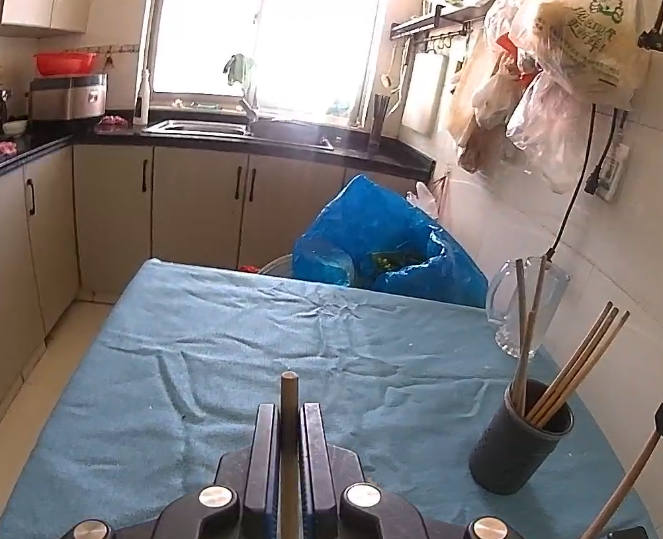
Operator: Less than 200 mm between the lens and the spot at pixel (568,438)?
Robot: no
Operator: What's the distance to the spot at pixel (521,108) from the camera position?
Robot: 741 mm
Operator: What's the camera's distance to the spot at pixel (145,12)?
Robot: 1579 mm
